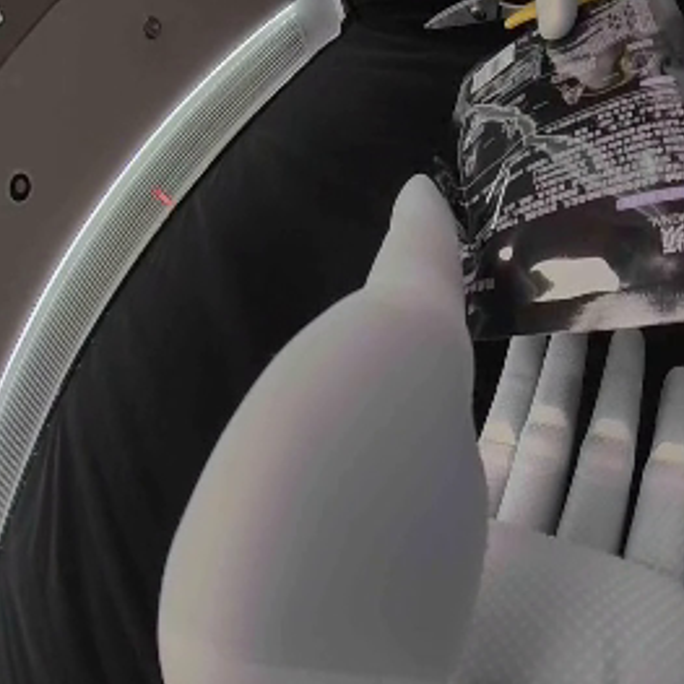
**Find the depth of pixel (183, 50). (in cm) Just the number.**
102.6

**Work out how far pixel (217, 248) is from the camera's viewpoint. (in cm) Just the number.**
101.6

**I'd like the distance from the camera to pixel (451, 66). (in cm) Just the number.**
96.7

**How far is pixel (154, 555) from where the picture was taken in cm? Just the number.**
70.7

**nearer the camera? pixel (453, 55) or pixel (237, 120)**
pixel (453, 55)

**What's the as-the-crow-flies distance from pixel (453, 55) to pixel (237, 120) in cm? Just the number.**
79.6

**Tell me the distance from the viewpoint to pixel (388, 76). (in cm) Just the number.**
106.3

